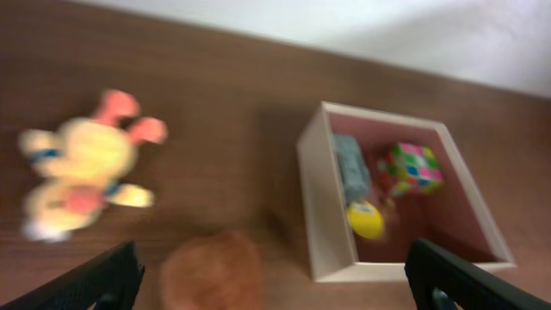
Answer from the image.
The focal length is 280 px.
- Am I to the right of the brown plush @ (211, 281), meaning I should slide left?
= yes
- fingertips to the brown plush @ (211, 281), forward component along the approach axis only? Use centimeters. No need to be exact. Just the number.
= 7
